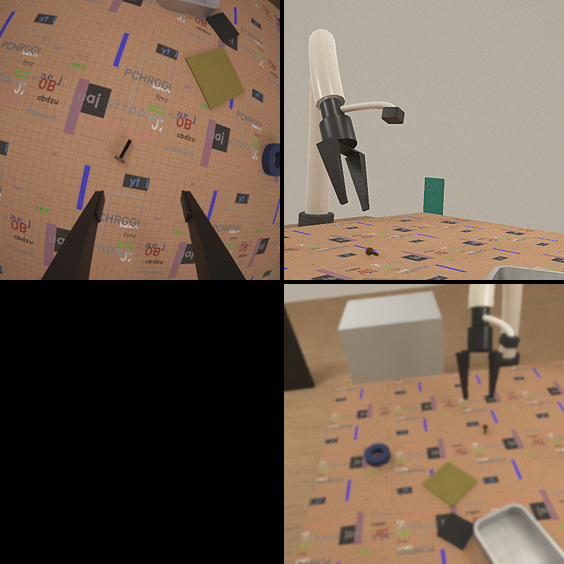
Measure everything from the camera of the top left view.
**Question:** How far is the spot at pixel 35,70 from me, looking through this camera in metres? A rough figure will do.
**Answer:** approx. 0.22m

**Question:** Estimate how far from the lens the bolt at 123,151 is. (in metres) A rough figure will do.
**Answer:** approx. 0.23m

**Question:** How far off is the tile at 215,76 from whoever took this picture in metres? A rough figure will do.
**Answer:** approx. 0.28m

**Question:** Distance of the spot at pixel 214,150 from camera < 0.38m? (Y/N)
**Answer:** Y

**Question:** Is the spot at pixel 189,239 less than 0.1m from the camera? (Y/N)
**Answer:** N

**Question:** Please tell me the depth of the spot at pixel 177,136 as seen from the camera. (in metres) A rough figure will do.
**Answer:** approx. 0.26m

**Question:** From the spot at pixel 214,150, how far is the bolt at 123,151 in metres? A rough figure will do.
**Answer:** approx. 0.14m

